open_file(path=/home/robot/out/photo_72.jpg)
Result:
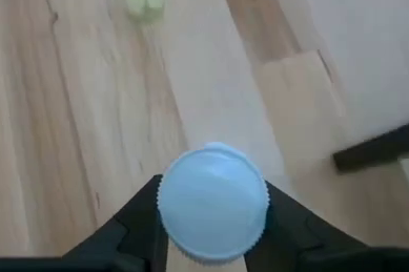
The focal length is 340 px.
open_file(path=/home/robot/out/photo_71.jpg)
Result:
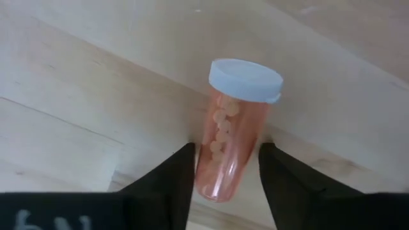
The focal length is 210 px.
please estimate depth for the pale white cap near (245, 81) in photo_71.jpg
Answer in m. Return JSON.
{"result_m": 0.077}
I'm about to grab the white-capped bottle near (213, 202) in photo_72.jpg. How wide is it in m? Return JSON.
{"result_m": 0.027}
